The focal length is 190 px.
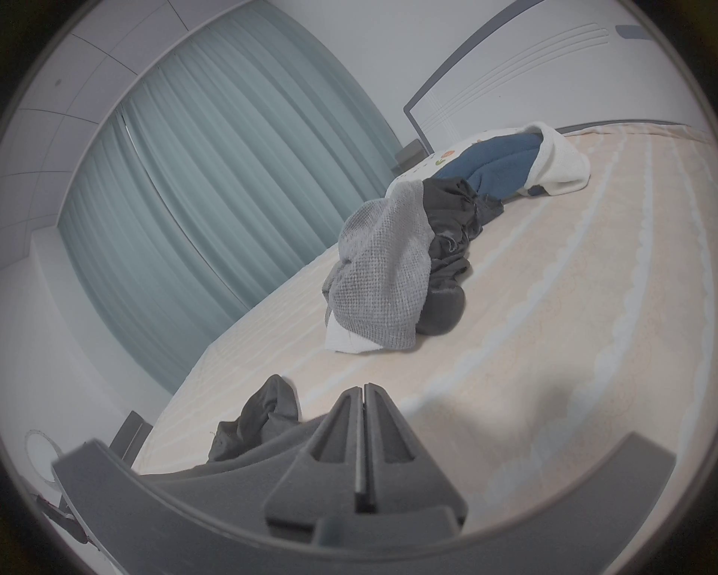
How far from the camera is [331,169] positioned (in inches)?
49.51

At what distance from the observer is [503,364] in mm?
110

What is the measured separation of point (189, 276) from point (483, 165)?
1.869 m

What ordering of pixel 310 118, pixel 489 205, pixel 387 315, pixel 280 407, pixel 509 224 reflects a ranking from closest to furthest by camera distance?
1. pixel 387 315
2. pixel 280 407
3. pixel 509 224
4. pixel 489 205
5. pixel 310 118

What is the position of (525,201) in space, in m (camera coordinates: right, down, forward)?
(0.269, -0.138, 0.237)

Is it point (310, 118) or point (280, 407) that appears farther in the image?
point (310, 118)

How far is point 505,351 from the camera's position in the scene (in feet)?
0.380

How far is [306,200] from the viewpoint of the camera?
1.282 metres

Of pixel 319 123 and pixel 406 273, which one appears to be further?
pixel 319 123

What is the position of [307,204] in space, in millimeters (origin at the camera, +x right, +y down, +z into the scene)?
(-365, -585, 1293)

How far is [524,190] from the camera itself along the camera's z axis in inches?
9.24

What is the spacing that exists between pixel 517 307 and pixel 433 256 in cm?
10.6

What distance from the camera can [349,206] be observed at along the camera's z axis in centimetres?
135.5

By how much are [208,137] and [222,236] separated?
0.764 m

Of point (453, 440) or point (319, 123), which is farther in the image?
point (319, 123)

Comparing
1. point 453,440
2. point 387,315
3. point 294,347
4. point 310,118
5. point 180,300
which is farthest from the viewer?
point 180,300

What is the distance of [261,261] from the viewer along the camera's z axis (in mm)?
1336

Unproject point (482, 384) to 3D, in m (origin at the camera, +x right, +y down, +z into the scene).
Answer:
(0.084, 0.065, 0.110)

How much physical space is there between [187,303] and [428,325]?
6.282 feet

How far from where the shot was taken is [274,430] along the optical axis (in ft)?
0.557

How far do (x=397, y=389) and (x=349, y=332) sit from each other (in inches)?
2.97

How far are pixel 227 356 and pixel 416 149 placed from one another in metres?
1.468

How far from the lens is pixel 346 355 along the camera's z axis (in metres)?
0.224
